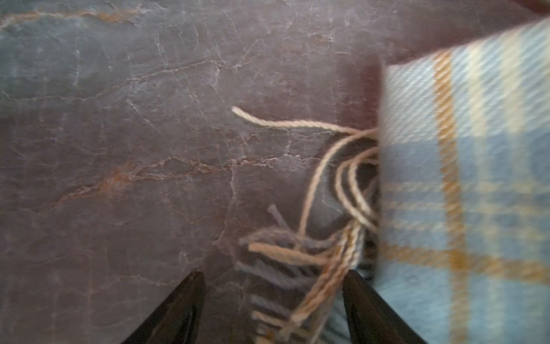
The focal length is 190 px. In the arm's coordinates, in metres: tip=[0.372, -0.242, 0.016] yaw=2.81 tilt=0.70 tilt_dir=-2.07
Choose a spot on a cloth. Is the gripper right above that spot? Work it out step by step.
Cloth: pixel (442, 276)
Spot straight below the gripper: (271, 274)
Gap right in the picture ≈ 0.069 m
Gap up in the picture ≈ 0.005 m
Picture right, in the arm's axes = (cos(yaw), sin(yaw)) = (cos(2.81), sin(2.81)) = (-0.946, 0.326)
Picture up, in the arm's axes = (-sin(yaw), cos(yaw)) = (-0.326, -0.946)
Move = gap right × picture right + gap up × picture up = 0.069 × (-0.946, 0.326) + 0.005 × (-0.326, -0.946) = (-0.067, 0.018) m
Goal = tip + move = (0.372, -0.242) + (-0.067, 0.018) = (0.305, -0.224) m
Length of the move = √((-0.067)² + 0.018²) = 0.069 m
Lined up (within 0.02 m)? 0.069 ≥ 0.02, so no
